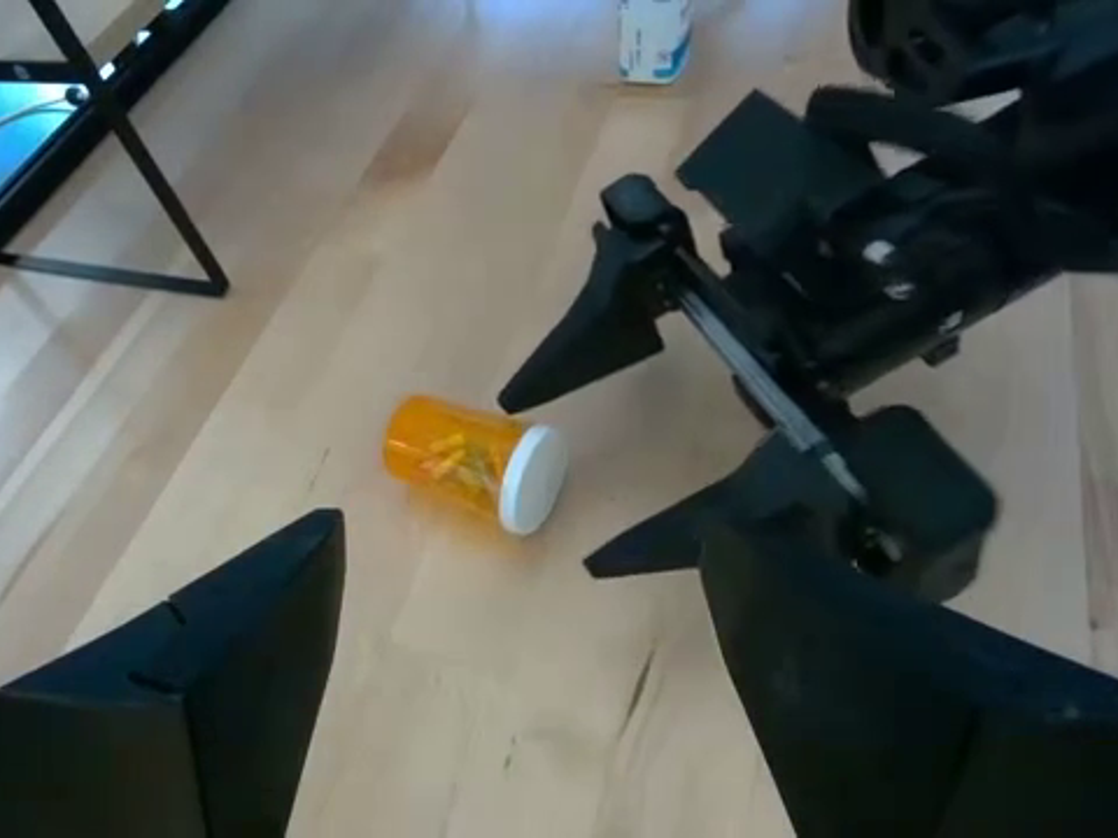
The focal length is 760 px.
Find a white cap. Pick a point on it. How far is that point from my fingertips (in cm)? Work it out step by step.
Where the fingertips would meet: pixel (524, 557), depth ≈ 11.0 cm
White cap: pixel (536, 462), depth ≈ 29.4 cm
Ahead = object depth − fingertip depth = 29.4 − 11.0 = 18.4 cm
Right of the fingertips ≈ 2.2 cm
Down from the fingertips ≈ -0.5 cm
Total distance = √(ahead² + right² + down²) = √(18.4² + 2.2² + (-0.5)²) = 18.5 cm
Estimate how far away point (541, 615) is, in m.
0.294
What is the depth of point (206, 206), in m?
0.502
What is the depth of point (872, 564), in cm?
20.4
